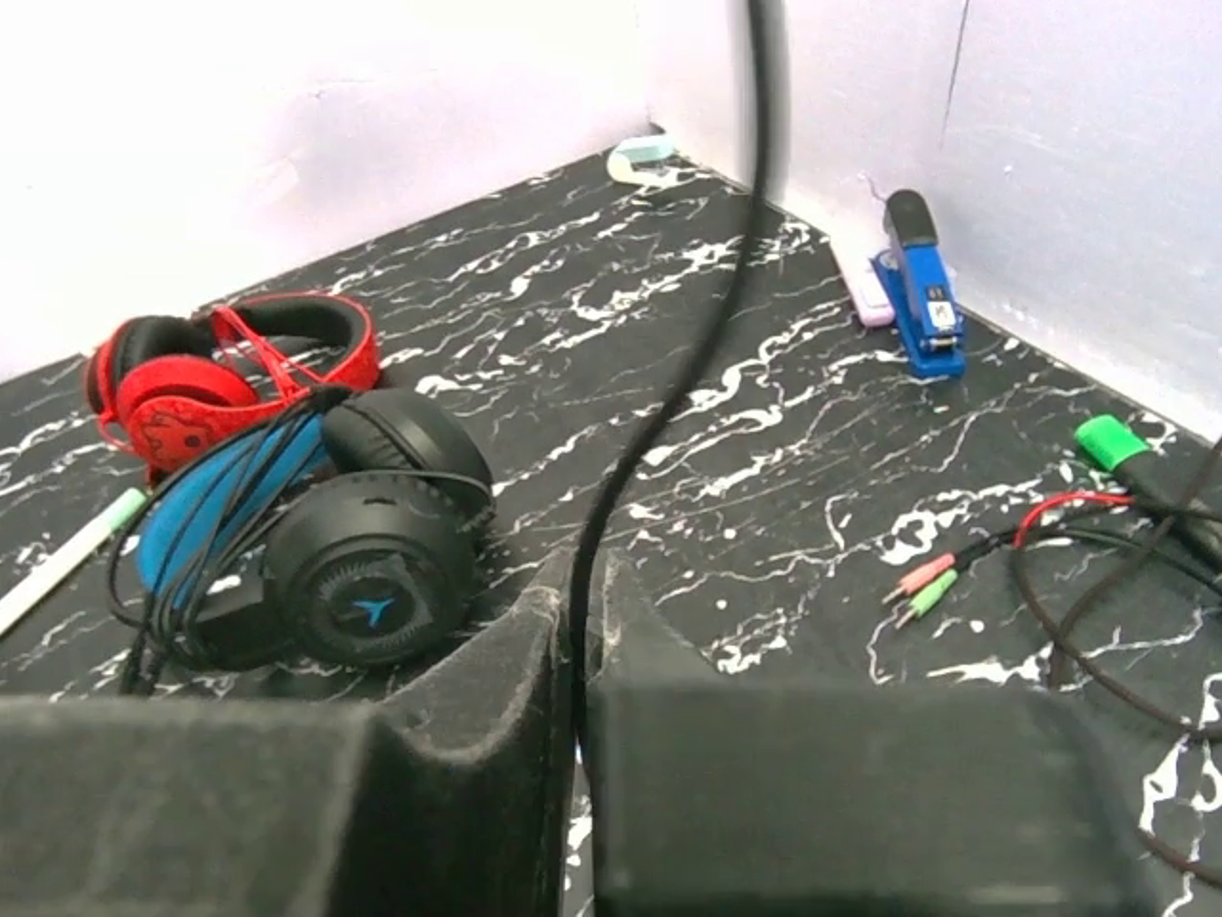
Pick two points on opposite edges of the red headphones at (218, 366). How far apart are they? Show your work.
Physical span ~ 18.9 cm
Opposite edges: (98, 417), (361, 308)
Span in the image = sqrt((361 - 98)**2 + (417 - 308)**2) = 285 px
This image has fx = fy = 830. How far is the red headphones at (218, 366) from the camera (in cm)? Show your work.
Depth = focal length * physical span / span in the image = 830 * 18.9 / 285 = 55.0 cm
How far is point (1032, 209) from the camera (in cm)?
53.6
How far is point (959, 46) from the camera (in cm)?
53.5
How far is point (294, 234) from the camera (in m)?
0.772
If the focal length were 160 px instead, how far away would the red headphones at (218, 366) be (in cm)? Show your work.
Depth = focal length * physical span / span in the image = 160 * 18.9 / 285 = 10.6 cm
